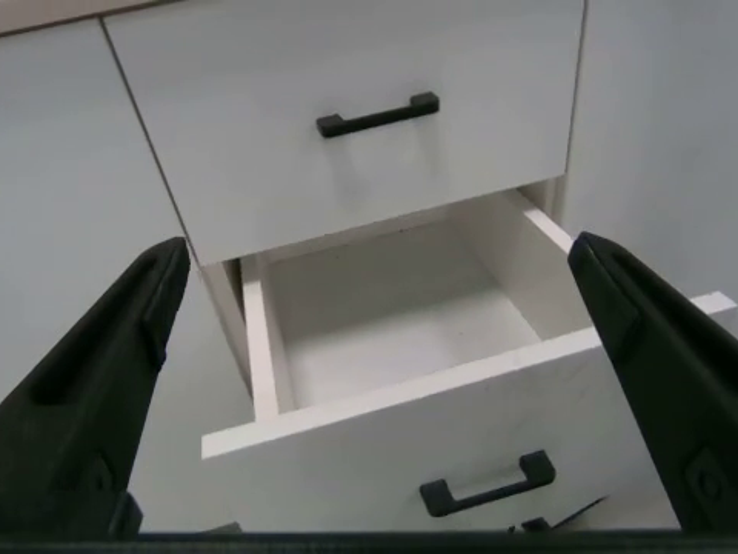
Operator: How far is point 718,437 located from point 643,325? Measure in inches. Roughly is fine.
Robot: The vector from point 718,437 to point 643,325 has a length of 1 inch.
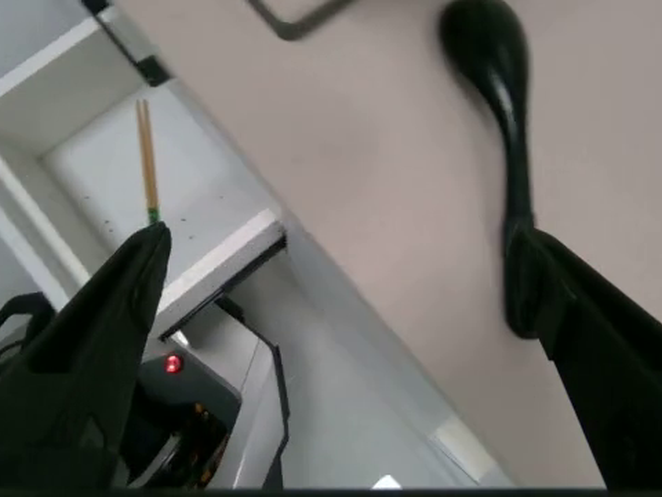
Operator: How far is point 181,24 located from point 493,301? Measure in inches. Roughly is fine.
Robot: The vector from point 181,24 to point 493,301 has a length of 8 inches.
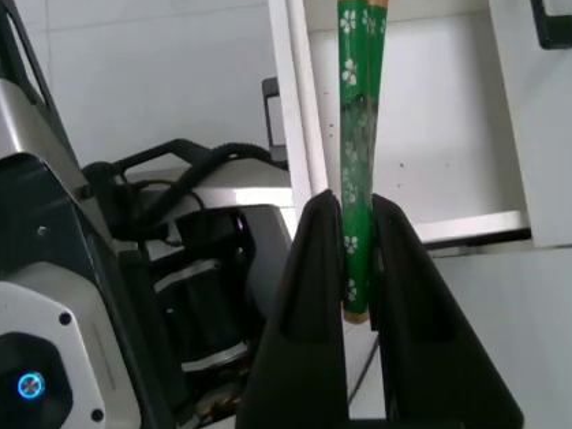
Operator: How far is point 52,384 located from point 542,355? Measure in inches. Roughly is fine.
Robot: The vector from point 52,384 to point 542,355 has a length of 15 inches.
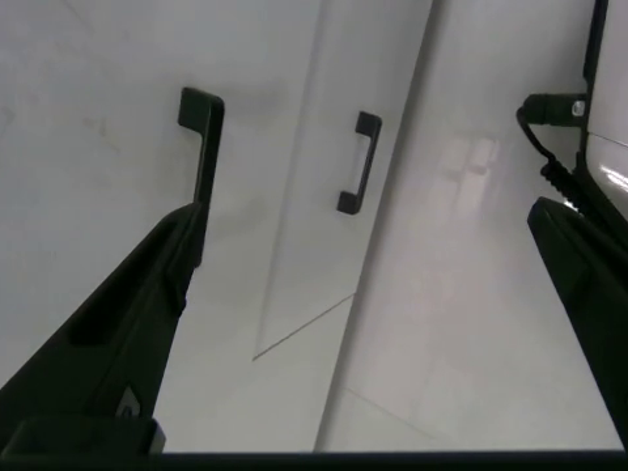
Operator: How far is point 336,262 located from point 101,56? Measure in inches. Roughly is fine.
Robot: The vector from point 336,262 to point 101,56 has a length of 11 inches.
